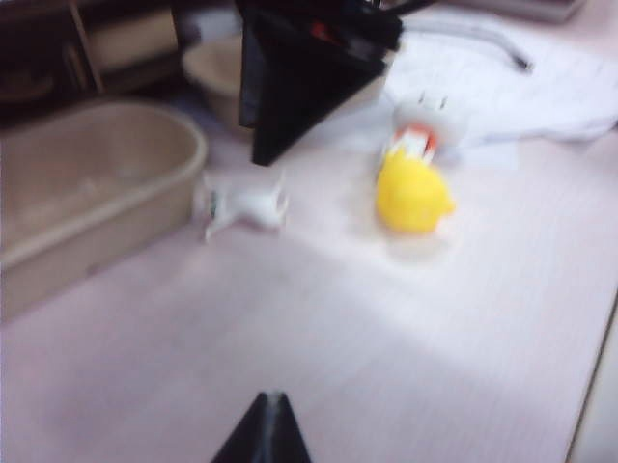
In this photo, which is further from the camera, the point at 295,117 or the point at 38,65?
the point at 38,65

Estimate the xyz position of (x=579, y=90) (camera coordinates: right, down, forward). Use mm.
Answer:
(248, -135, 416)

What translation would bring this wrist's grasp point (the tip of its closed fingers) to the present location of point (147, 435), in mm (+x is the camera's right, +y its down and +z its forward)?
(-60, 45, 84)

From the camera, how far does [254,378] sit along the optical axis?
198 mm

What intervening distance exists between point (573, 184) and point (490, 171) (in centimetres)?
5.5

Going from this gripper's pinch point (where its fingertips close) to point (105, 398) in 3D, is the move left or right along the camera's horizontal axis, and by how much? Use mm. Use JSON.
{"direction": "left", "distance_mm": 82}

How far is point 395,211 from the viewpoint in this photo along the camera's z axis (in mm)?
258

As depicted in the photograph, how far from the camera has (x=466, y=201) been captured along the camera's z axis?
292 millimetres

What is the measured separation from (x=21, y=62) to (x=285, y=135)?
177 mm

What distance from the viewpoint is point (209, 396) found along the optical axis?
191 mm

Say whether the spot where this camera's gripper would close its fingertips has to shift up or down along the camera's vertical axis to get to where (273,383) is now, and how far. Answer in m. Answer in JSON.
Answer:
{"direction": "down", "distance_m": 0.030}

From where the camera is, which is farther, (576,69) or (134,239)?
(576,69)

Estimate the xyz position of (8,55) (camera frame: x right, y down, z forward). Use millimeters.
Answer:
(-183, -105, 259)

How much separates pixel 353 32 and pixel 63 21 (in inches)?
8.11

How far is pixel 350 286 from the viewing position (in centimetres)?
23.7

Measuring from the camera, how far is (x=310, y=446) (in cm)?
17.7

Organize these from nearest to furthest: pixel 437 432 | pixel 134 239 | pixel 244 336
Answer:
pixel 437 432 < pixel 244 336 < pixel 134 239

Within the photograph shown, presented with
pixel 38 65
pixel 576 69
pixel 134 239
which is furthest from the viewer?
pixel 576 69

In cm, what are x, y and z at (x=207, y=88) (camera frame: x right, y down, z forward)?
(-8.0, -10.5, 32.0)

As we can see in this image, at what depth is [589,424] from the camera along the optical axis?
18.3cm

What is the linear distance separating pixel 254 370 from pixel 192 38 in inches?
11.93

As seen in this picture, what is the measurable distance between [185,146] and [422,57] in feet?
1.001

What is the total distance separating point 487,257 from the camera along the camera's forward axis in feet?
0.834

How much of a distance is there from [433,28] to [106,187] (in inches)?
17.00

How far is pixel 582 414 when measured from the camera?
0.611ft

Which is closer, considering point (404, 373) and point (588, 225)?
point (404, 373)

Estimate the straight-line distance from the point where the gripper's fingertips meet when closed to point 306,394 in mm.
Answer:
103
